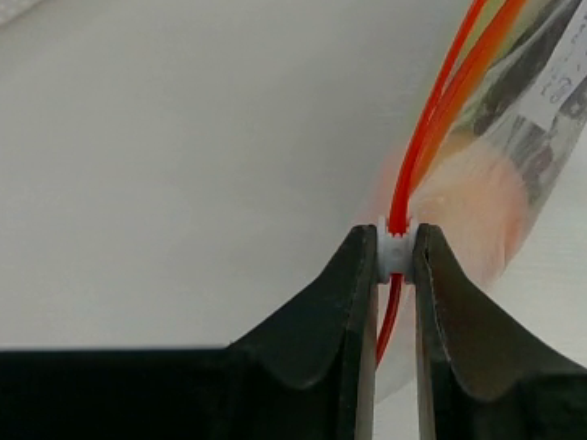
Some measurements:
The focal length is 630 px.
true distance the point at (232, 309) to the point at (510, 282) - 18.0 cm.
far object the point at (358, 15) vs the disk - Can't see any disk.
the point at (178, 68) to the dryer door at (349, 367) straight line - Not visible.
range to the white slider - 13.8 cm.
